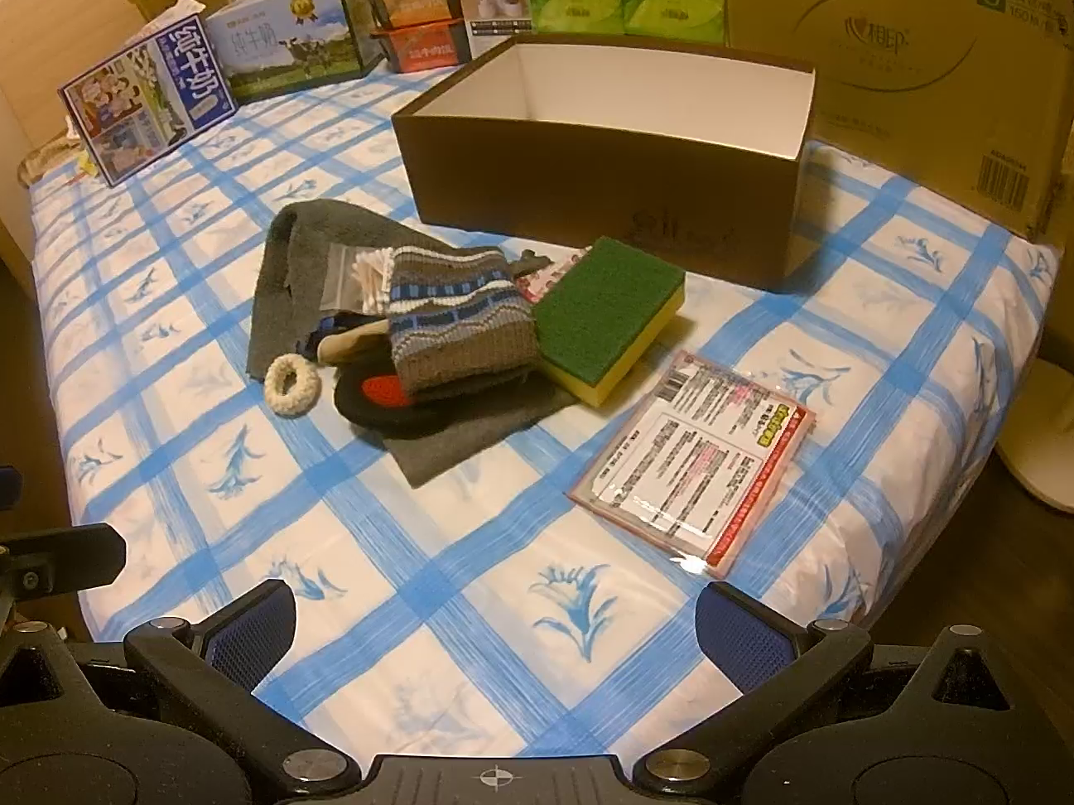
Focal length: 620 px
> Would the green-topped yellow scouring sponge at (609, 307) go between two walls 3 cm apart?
no
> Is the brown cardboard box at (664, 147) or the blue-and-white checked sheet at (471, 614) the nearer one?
the blue-and-white checked sheet
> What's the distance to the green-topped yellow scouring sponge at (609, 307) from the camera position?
~39.6 cm
